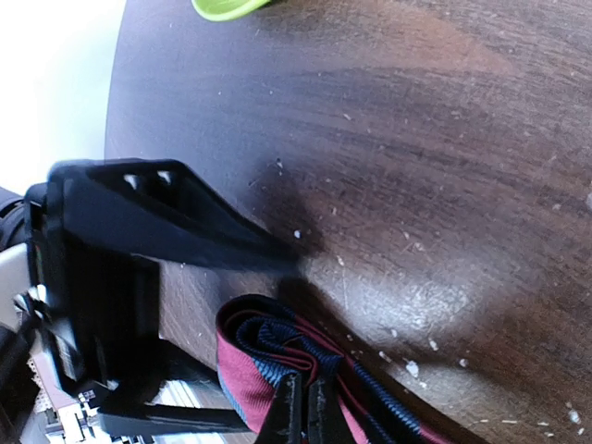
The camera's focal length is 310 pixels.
depth of the point at [182, 337] 9.2 in.
depth of the point at [401, 86] 3.0 in.
depth of the point at [304, 230] 4.4 in.
depth of the point at [324, 416] 2.6 in.
